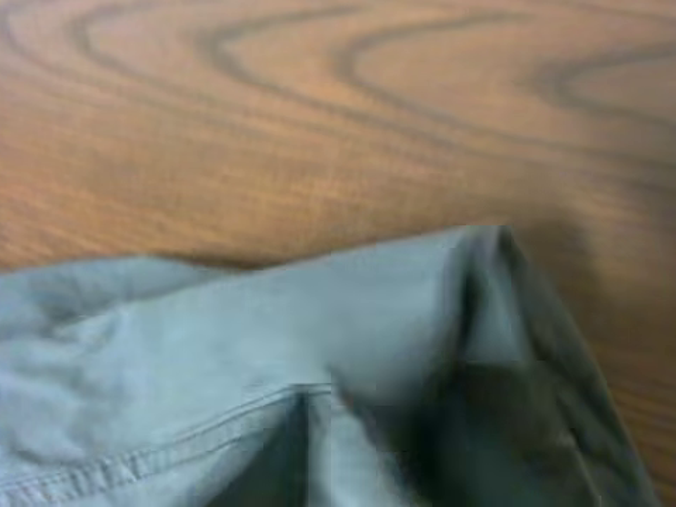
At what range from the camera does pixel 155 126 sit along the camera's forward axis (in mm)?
269

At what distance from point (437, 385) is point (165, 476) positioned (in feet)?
0.385

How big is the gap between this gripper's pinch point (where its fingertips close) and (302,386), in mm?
96

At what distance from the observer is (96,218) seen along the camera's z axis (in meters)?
0.253

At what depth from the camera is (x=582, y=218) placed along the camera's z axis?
0.592 feet

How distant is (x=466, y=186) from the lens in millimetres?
200

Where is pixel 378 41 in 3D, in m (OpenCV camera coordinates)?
(0.022, -0.115, 0.246)

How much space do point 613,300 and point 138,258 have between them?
0.213m

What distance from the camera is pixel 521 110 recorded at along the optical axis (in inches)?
8.13

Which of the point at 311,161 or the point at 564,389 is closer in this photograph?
the point at 564,389

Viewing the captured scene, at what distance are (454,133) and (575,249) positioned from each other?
0.077m

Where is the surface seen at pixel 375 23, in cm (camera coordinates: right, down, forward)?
(2.1, -12.8, 25.2)

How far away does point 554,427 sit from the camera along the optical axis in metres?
0.153

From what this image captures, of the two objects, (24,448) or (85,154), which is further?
(85,154)

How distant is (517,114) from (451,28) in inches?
2.59

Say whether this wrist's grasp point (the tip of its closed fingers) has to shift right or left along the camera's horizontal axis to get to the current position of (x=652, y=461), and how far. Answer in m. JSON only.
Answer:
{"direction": "right", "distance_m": 0.098}

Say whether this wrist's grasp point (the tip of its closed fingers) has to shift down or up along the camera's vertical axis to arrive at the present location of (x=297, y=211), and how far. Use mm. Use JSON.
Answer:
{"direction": "up", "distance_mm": 54}

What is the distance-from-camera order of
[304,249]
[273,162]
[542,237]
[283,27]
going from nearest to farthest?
[542,237] → [304,249] → [273,162] → [283,27]

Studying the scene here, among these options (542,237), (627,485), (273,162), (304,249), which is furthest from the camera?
(273,162)

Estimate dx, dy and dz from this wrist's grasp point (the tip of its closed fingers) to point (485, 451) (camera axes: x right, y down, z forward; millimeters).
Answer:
(15, -5, -29)

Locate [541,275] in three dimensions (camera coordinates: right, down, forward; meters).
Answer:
(0.081, 0.009, 0.175)

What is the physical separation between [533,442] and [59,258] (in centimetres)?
24.2

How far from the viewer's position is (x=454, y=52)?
22.9cm

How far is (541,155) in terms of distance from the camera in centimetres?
19.6

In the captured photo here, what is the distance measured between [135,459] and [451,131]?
0.657 ft

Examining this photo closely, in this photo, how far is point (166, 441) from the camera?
19.6 centimetres

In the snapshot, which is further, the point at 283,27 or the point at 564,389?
the point at 283,27
